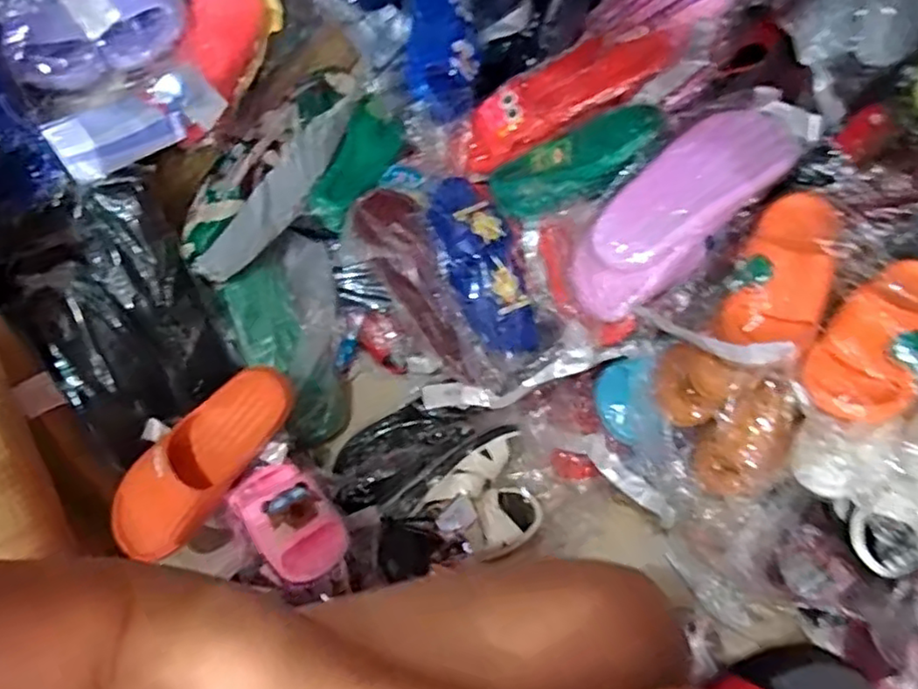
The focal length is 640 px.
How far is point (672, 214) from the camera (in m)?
0.669
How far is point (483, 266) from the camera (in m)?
0.736
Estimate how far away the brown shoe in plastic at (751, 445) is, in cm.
66.4
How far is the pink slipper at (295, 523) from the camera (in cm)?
70.4
